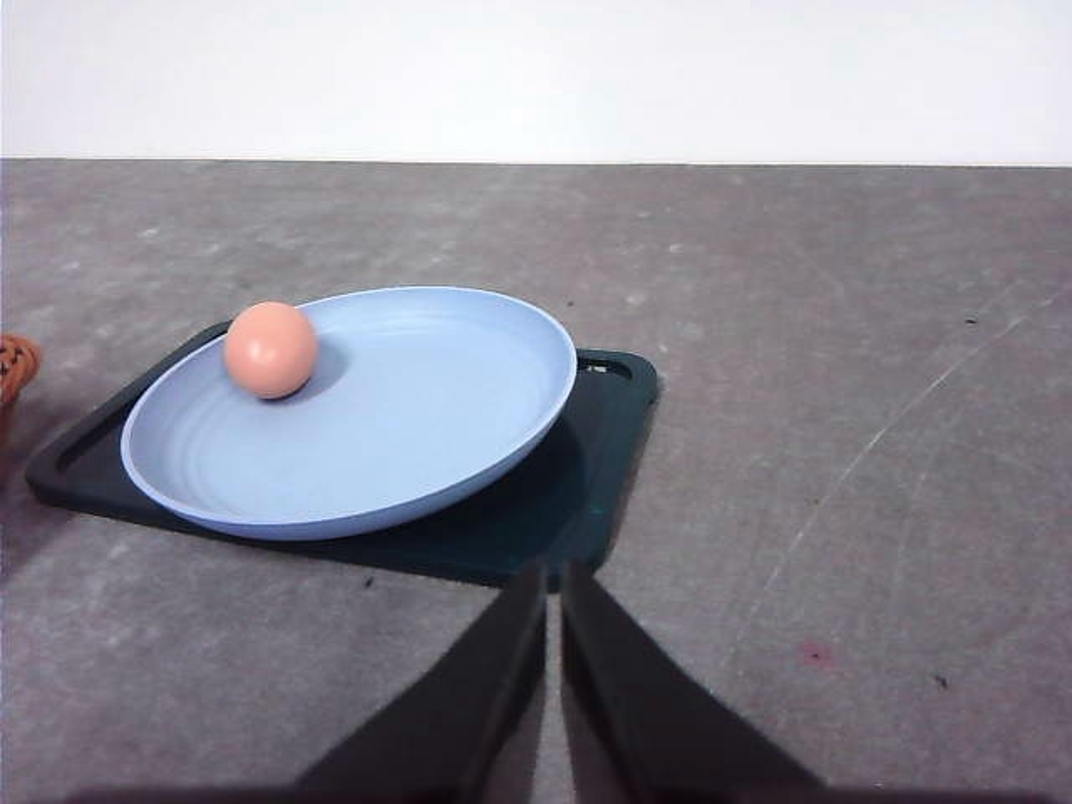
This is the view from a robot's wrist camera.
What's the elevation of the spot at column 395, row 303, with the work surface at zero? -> 25 mm
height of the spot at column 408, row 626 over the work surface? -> 0 mm
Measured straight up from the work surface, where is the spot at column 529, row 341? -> 24 mm
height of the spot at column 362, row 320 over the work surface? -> 19 mm
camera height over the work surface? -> 210 mm
